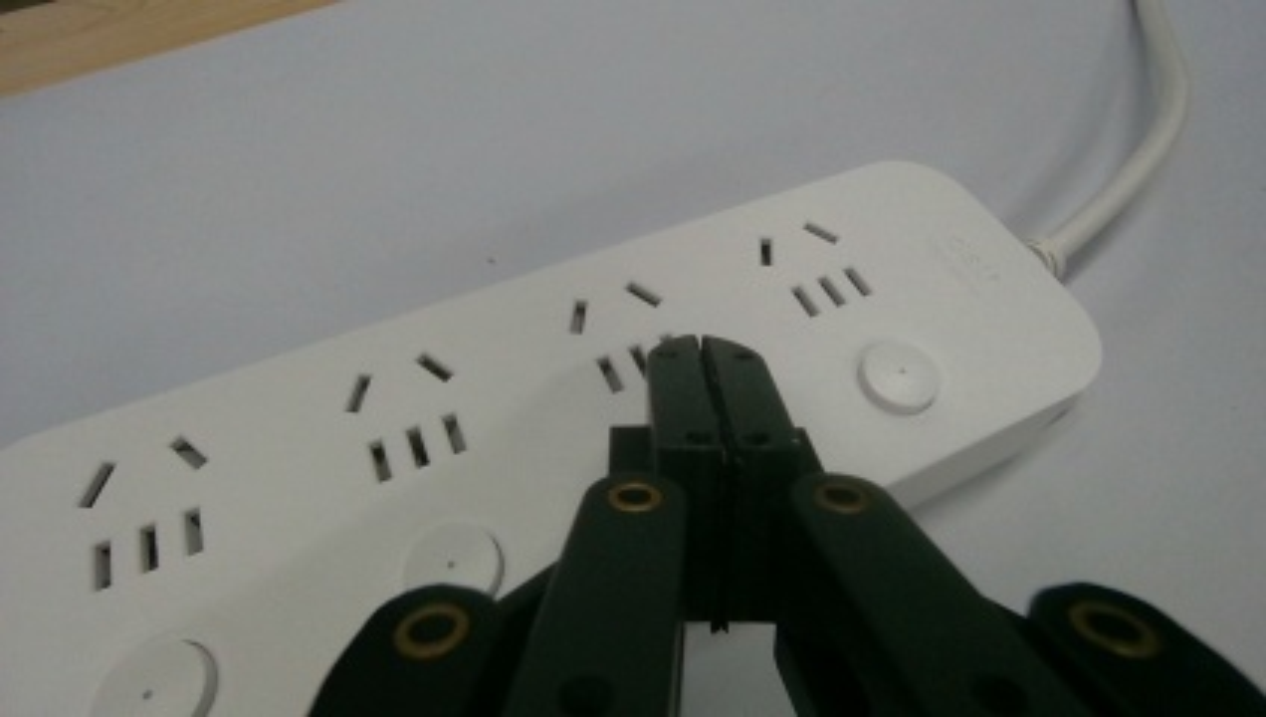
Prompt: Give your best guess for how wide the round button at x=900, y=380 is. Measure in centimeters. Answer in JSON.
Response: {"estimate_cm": 1.4}

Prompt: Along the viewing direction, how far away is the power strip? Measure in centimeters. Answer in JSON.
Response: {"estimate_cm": 10.7}

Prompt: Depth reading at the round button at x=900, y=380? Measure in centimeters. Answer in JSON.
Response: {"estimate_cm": 11.8}

